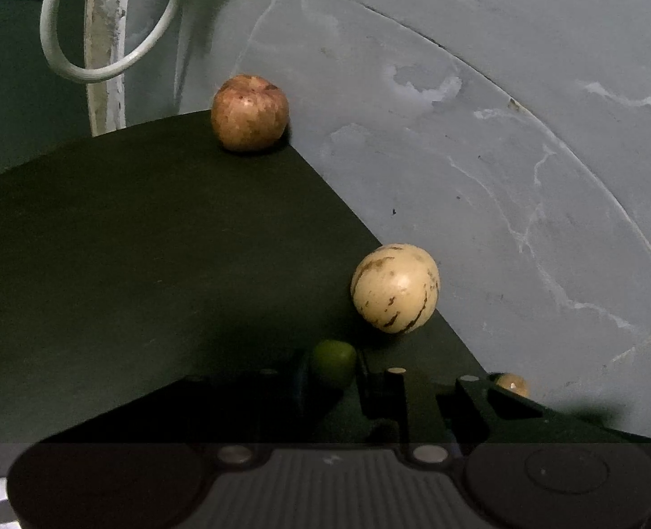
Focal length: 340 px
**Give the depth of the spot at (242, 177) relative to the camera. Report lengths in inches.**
9.5 in

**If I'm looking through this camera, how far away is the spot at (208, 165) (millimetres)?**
239 mm

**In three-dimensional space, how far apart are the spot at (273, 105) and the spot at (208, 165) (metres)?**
0.067 m

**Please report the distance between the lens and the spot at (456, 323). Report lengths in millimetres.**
221 mm

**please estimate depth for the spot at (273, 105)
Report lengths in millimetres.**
228 mm

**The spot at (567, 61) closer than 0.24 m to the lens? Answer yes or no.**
yes

